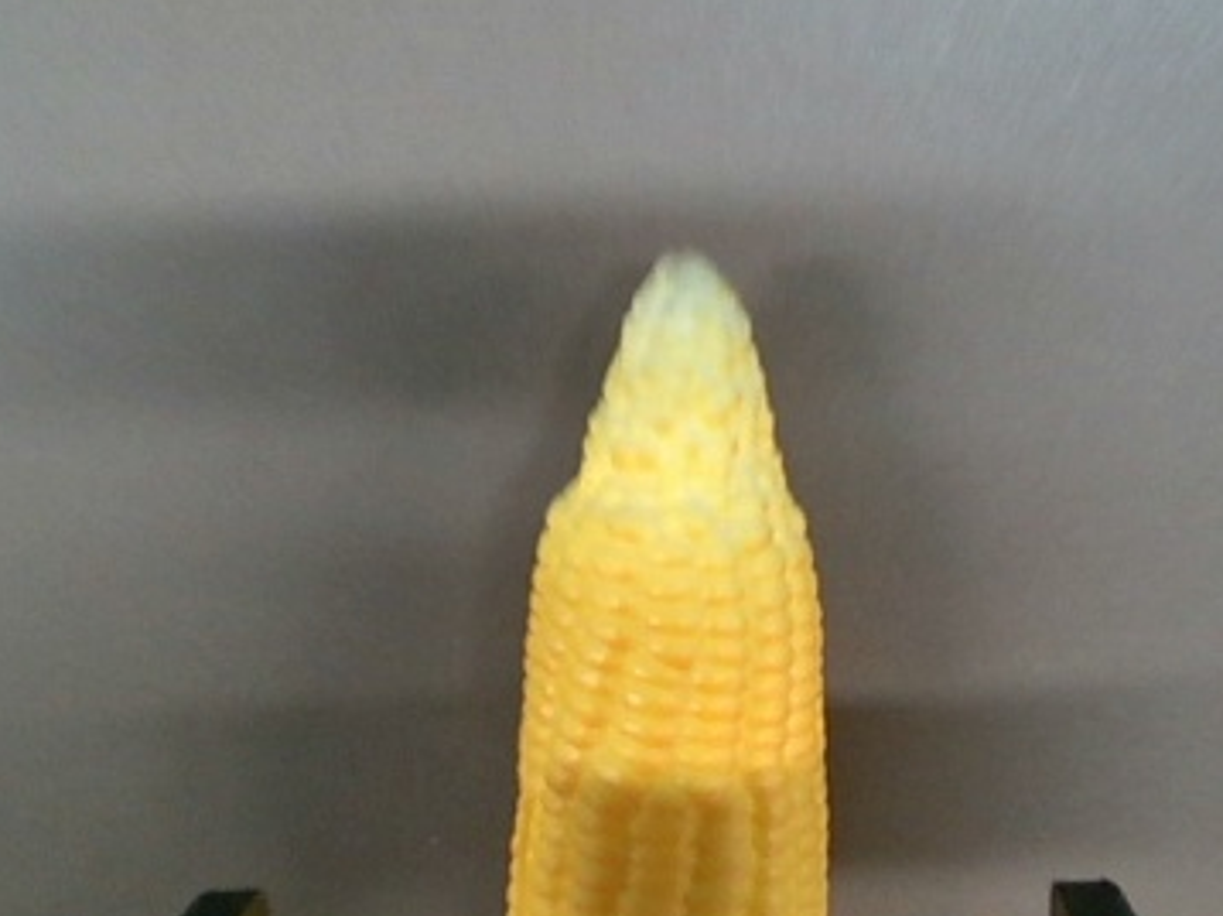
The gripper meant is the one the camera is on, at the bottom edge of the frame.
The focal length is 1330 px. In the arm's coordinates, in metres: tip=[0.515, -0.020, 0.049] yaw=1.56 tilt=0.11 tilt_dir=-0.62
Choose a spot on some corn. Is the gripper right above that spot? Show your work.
Corn: at (667, 733)
Where the gripper would land: (666, 907)
Error right in the image ≈ 0.001 m
Error up in the image ≈ 0.023 m
Image right, in the arm's axes = (cos(yaw), sin(yaw)) = (cos(1.56), sin(1.56)) = (0.011, 1.000)
Image up, in the arm's axes = (-sin(yaw), cos(yaw)) = (-1.000, 0.011)
Move = error right × image right + error up × image up = 0.001 × (0.011, 1.000) + 0.023 × (-1.000, 0.011) = (-0.023, 0.001) m
Target = tip + move = (0.515, -0.020) + (-0.023, 0.001) = (0.492, -0.019) m
Distance to move = √((-0.023)² + 0.001²) = 0.023 m
Lined up (within 0.02 m)? 0.023 ≥ 0.02, so no
